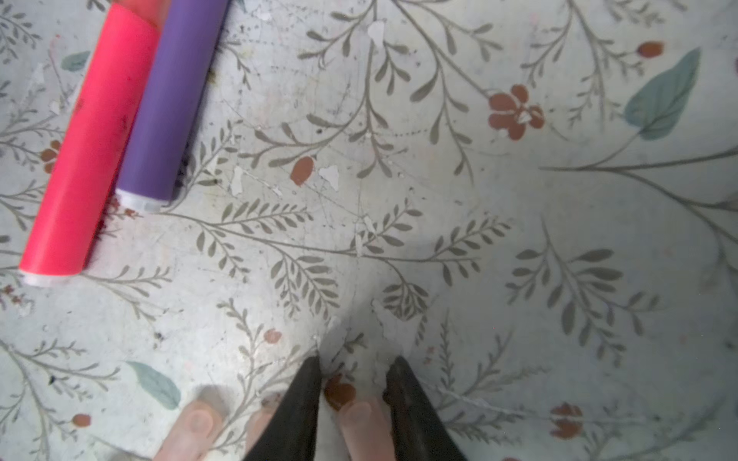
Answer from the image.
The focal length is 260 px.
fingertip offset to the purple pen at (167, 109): 64 mm left, 81 mm up, 36 mm forward
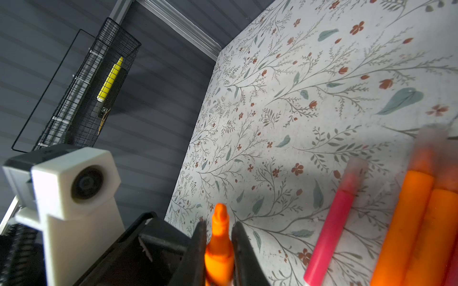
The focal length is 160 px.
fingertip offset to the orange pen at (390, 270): 129 mm right, 50 mm down, 4 mm forward
